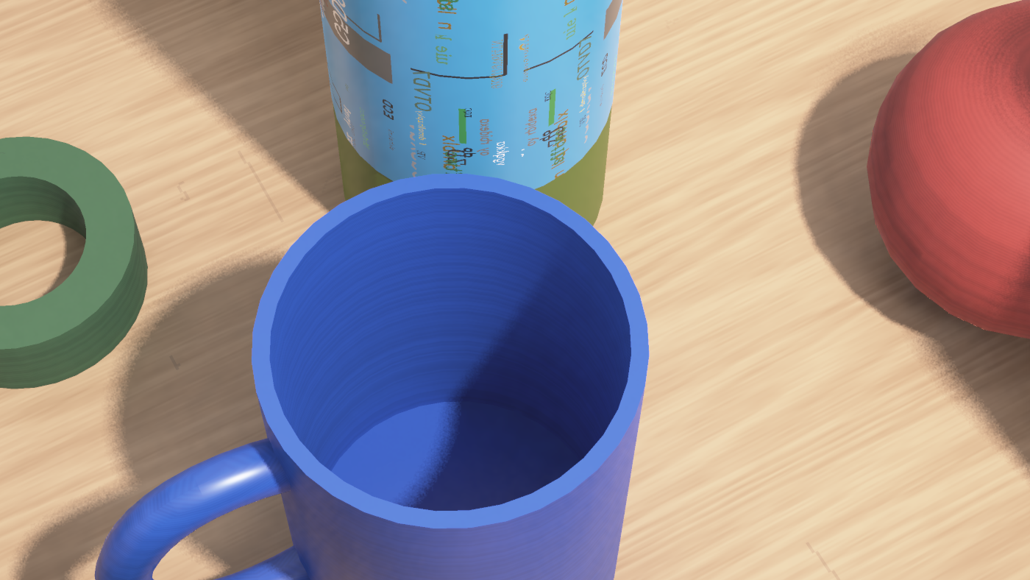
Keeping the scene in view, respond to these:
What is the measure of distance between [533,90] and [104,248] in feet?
0.352

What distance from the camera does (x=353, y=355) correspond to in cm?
38.5

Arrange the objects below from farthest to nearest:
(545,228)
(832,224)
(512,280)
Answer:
(832,224)
(512,280)
(545,228)

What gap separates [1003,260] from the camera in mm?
391

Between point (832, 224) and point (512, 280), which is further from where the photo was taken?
point (832, 224)

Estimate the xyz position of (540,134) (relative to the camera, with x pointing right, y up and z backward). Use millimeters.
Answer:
(5, 31, -388)

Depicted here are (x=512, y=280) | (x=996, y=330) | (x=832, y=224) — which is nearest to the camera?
(x=512, y=280)

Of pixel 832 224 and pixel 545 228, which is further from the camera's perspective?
pixel 832 224

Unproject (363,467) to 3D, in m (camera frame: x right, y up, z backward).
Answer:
(-0.032, -0.037, -0.414)

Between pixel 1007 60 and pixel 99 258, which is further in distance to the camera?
pixel 99 258

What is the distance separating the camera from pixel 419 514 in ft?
1.035

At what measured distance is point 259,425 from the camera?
0.423 metres

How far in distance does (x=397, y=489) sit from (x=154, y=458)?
0.174 ft

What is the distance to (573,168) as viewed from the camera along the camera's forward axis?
41.0 centimetres

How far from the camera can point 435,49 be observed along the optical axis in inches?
14.09

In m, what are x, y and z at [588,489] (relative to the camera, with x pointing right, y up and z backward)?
(0.012, -0.033, -0.324)

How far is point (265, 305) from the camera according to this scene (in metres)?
0.333

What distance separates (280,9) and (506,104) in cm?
12.0

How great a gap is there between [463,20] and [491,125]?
0.113 ft

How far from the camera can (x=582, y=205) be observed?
42.9 centimetres

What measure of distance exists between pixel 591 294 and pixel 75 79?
0.170 metres

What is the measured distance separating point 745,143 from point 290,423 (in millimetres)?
146

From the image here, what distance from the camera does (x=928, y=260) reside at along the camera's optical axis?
1.322 ft
